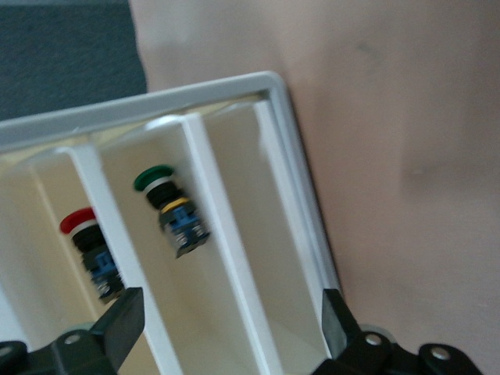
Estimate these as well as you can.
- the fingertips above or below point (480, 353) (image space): above
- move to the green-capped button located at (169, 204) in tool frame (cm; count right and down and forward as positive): [-6.2, -4.2, 10.0]
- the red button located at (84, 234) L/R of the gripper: left
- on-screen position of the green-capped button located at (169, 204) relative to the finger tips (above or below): above
